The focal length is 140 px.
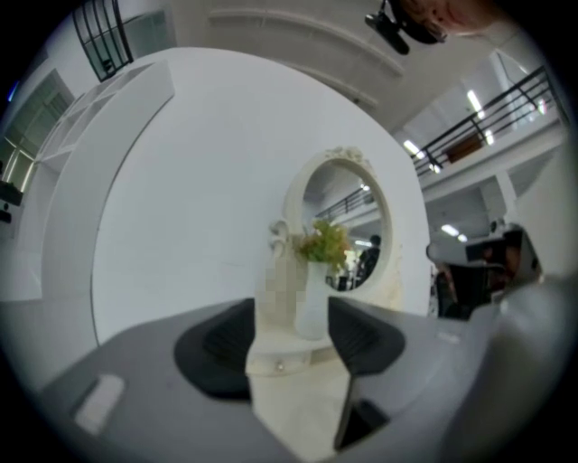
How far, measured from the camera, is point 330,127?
0.654 metres

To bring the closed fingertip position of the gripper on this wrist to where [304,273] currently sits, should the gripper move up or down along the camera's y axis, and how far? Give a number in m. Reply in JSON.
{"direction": "down", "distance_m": 0.075}

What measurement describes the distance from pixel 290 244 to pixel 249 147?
42.9 cm

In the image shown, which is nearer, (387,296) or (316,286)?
(316,286)

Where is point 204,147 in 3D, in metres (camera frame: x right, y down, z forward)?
(-0.346, -0.340, 0.450)

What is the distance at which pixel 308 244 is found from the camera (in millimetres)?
351

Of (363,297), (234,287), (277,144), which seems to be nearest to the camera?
(234,287)

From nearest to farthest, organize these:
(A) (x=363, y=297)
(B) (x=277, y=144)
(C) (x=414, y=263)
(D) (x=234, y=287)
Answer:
(D) (x=234, y=287) → (A) (x=363, y=297) → (B) (x=277, y=144) → (C) (x=414, y=263)

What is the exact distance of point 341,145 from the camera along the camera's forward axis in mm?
642

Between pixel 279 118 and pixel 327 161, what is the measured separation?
14.09 inches

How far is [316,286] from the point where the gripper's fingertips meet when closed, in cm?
23.6

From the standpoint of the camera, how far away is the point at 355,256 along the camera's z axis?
0.530m

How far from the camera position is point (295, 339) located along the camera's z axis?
0.284 m

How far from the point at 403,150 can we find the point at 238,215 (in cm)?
143.8

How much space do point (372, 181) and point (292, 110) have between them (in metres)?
0.581

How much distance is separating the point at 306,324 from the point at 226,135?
2.421 feet

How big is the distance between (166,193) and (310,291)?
0.572 metres

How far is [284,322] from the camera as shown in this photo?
0.365 m

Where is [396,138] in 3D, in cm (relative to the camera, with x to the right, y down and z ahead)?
(383.2, -331.5, 356.0)

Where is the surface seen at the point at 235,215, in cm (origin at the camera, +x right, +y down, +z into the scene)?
(-18.1, -5.2, 43.3)

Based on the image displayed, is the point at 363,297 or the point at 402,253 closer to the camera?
the point at 363,297

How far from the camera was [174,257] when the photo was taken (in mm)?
357

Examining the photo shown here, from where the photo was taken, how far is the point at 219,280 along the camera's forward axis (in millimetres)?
380

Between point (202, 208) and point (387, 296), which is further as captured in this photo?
point (387, 296)

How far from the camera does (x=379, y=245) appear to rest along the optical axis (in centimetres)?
58.2

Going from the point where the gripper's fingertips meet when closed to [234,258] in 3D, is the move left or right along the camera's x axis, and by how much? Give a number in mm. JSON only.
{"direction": "left", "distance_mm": 182}

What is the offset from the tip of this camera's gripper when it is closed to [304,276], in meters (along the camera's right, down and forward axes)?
(0.038, 0.084, 0.294)
